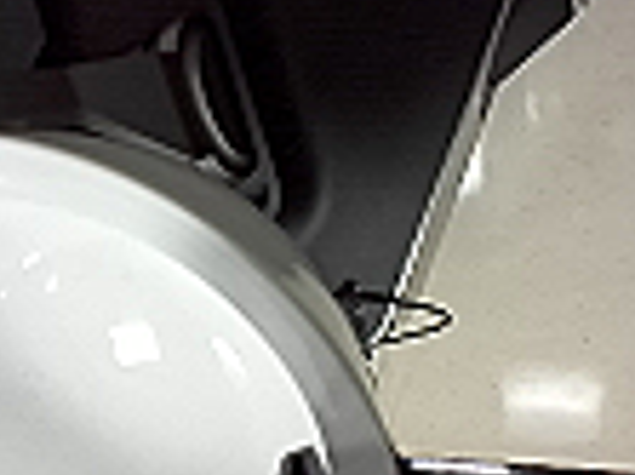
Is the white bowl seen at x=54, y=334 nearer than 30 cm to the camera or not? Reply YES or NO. YES
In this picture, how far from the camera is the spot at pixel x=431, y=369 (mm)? 821 mm
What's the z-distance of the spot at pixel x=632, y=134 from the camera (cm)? 65.7 cm
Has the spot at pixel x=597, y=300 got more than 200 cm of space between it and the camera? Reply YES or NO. NO
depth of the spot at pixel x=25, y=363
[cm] 16.1 cm
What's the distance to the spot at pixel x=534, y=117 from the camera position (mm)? 674 mm
